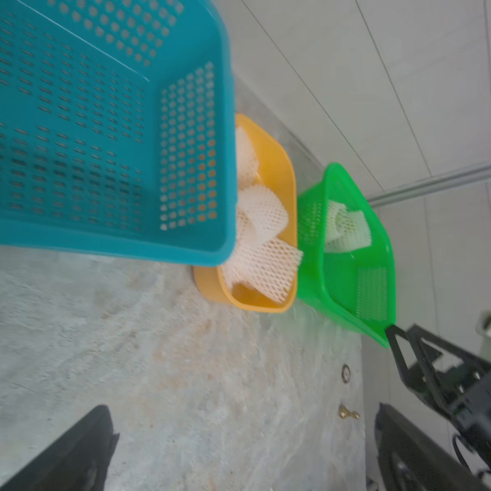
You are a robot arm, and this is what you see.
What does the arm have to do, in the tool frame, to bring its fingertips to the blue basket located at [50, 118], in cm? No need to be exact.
left by 18, up by 8, forward by 21
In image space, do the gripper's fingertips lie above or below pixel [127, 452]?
Above
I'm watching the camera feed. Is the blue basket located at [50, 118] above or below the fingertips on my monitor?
Above
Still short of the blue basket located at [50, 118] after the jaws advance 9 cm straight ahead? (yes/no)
Yes
